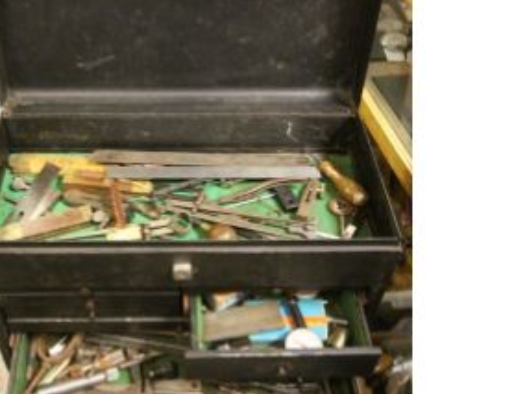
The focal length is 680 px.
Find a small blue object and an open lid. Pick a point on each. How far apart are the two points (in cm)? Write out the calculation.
Small blue object: pixel (289, 324), depth ≈ 80.4 cm
Open lid: pixel (180, 12), depth ≈ 83.7 cm
Difference across the image ≈ 39.8 cm
Depth difference = 83.7 − 80.4 = 3.3 cm
Total distance = √(difference across the image² + depth difference²) = √(39.8² + 3.3²) = 39.9 cm
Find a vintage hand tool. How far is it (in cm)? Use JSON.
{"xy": [196, 158], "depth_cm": 89.0}
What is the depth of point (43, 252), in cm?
72.0
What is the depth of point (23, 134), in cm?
89.9
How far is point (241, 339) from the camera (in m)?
0.802
